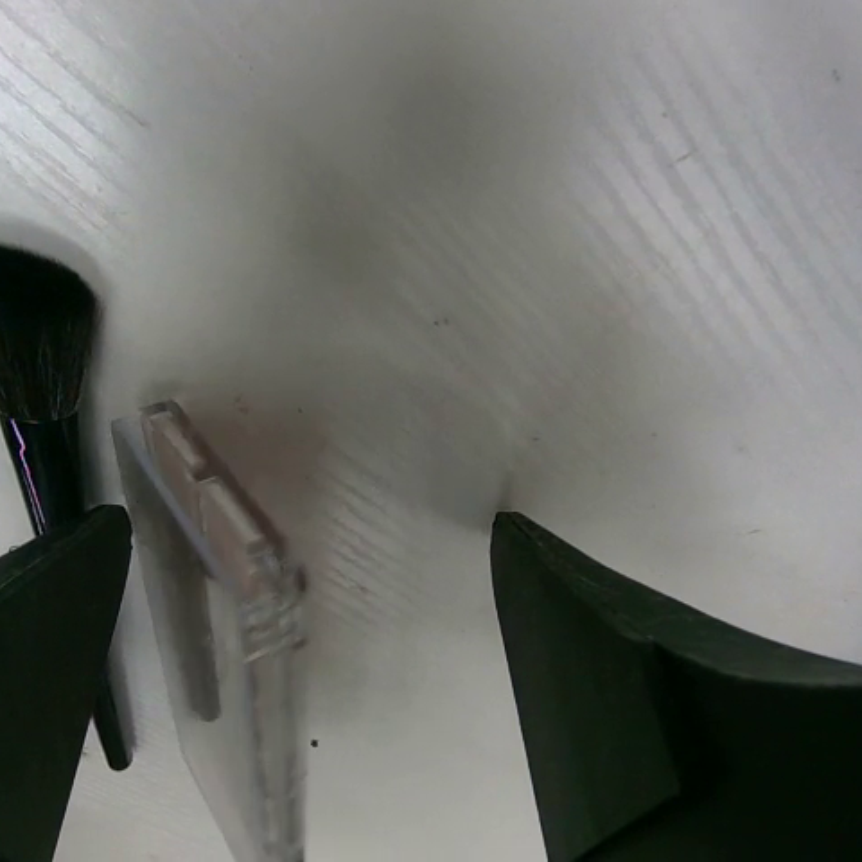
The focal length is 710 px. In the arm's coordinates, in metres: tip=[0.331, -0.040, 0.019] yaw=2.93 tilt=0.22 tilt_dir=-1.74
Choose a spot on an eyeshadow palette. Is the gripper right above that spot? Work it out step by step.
Eyeshadow palette: pixel (223, 609)
Where the gripper would land: (306, 516)
Gap right in the picture ~ -0.018 m
Gap up in the picture ~ -0.016 m
Picture right, in the arm's axes = (cos(yaw), sin(yaw)) = (cos(2.93), sin(2.93)) = (-0.978, 0.210)
Picture up, in the arm's axes = (-sin(yaw), cos(yaw)) = (-0.210, -0.978)
Move = gap right * picture right + gap up * picture up = -0.018 * (-0.978, 0.210) + (-0.016) * (-0.210, -0.978) = (0.021, 0.012) m
New position = tip + move = (0.331, -0.040) + (0.021, 0.012) = (0.352, -0.028) m
Distance to move = sqrt(0.021**2 + 0.012**2) = 0.024 m
Lined up (within 0.02 m)? 0.024 >= 0.02, so no
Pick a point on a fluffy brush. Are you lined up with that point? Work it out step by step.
Fluffy brush: pixel (8, 333)
Where the gripper would land: (306, 516)
Gap right in the picture ~ -0.048 m
Gap up in the picture ~ 0.048 m
Picture right, in the arm's axes = (cos(yaw), sin(yaw)) = (cos(2.93), sin(2.93)) = (-0.978, 0.210)
Picture up, in the arm's axes = (-sin(yaw), cos(yaw)) = (-0.210, -0.978)
Move = gap right * picture right + gap up * picture up = -0.048 * (-0.978, 0.210) + 0.048 * (-0.210, -0.978) = (0.037, -0.057) m
New position = tip + move = (0.331, -0.040) + (0.037, -0.057) = (0.368, -0.097) m
Distance to move = sqrt(0.037**2 + (-0.057)**2) = 0.068 m
Lined up (within 0.02 m)? 0.068 >= 0.02, so no
